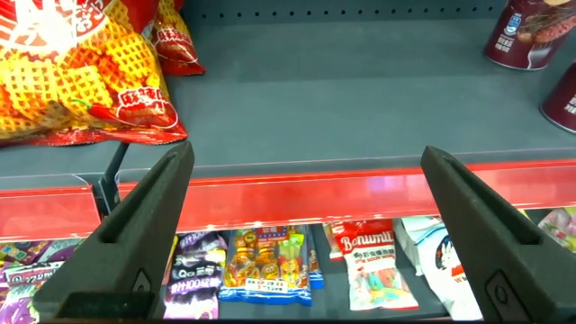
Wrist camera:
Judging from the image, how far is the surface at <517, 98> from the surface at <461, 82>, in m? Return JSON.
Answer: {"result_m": 0.055}
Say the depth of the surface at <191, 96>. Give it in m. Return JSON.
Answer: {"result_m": 0.284}
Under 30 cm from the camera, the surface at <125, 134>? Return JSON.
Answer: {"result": true}
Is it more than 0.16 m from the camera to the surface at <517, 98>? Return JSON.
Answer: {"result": true}
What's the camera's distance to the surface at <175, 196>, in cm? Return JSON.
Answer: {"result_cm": 10.4}
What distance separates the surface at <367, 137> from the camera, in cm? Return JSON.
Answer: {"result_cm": 24.2}
